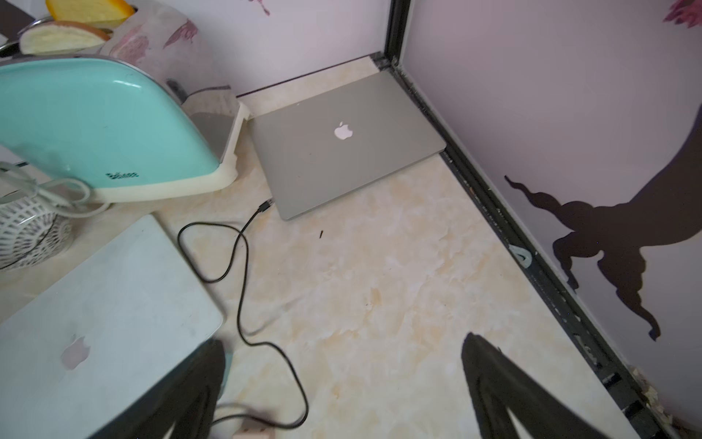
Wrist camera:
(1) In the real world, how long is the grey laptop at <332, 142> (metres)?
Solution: Roughly 0.315 m.
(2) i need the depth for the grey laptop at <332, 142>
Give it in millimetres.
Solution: Roughly 454 mm from the viewpoint.
